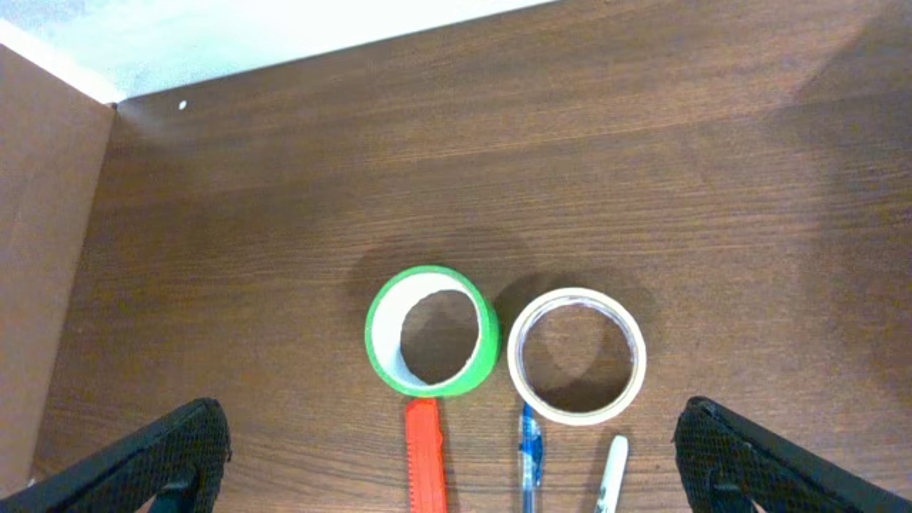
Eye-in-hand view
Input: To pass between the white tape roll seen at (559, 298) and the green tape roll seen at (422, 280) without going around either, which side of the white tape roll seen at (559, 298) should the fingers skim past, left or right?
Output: left
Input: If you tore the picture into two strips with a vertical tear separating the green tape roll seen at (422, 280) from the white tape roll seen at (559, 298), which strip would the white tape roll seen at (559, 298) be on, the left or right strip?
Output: right
